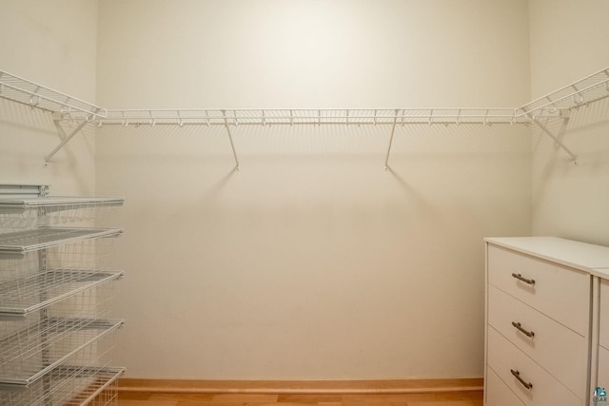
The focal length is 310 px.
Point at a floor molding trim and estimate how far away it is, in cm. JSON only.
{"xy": [298, 386], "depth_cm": 186.6}
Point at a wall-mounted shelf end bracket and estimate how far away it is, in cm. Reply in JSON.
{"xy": [559, 135], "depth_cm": 171.1}
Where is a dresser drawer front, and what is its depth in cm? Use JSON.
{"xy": [541, 340], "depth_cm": 132.0}
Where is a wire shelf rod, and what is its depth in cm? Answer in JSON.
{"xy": [312, 115], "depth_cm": 187.9}
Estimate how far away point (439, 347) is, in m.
1.889
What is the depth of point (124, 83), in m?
1.921
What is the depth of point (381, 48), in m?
1.900
